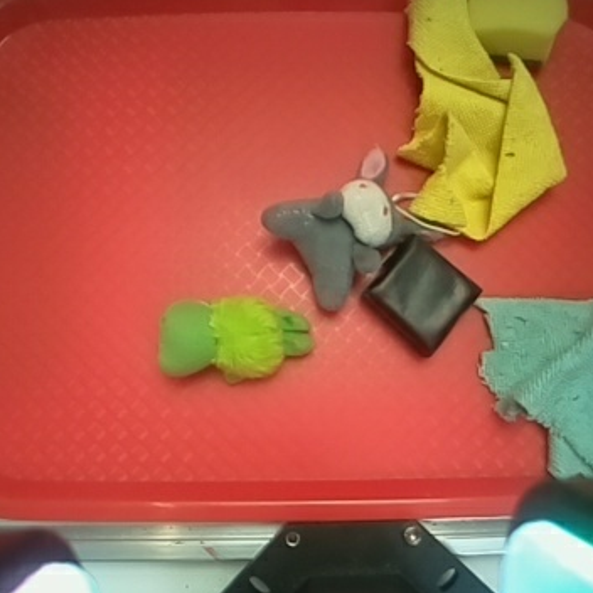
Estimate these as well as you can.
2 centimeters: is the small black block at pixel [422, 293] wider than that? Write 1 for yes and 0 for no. 1
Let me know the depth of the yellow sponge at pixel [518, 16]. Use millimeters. About 288 millimeters
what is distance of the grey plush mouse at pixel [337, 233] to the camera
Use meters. About 0.27 meters
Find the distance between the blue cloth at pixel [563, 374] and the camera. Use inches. About 11 inches
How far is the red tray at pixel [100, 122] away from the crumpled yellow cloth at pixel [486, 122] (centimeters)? About 21 centimeters
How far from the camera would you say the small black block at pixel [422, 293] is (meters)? About 0.28 meters
